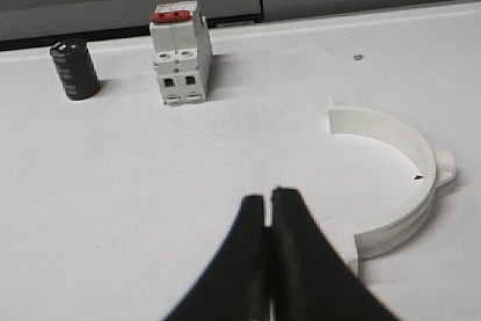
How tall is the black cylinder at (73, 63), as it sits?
It stands 2 inches high.

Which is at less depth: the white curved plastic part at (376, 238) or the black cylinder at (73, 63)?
Closer: the white curved plastic part

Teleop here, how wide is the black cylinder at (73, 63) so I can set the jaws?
Around 1 inch across.

